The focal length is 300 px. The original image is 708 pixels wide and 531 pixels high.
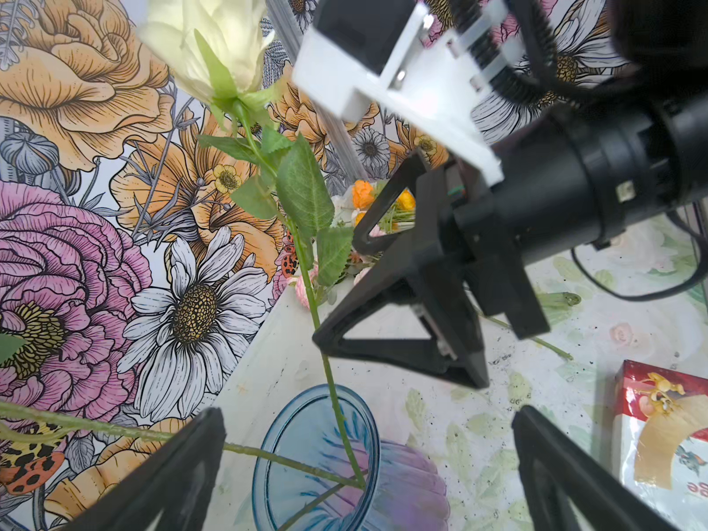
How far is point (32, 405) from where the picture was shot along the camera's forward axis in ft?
1.419

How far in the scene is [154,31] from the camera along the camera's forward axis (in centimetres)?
17.6

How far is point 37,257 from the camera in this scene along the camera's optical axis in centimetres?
42.5

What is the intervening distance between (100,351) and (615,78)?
646 millimetres

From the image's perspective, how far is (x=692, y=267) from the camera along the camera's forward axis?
1.205 ft

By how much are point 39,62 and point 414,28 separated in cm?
56.8

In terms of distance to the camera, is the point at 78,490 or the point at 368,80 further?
the point at 78,490

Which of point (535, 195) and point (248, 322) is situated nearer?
point (535, 195)

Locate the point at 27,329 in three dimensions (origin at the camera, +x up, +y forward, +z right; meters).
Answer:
(-0.079, 0.423, -0.433)

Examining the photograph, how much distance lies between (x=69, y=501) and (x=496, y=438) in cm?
61.0

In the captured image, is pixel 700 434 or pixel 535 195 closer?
pixel 535 195

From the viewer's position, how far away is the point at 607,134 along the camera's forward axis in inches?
4.12

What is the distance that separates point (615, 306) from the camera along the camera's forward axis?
0.381 meters

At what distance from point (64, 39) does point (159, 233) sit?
275 millimetres

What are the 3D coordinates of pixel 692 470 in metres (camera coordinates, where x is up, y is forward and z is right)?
(-0.163, 0.245, 0.290)

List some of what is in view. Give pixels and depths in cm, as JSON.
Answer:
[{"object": "cream rose", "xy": [212, 40], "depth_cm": 17.6}]

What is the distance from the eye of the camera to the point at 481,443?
0.361 m

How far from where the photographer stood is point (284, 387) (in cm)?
54.8
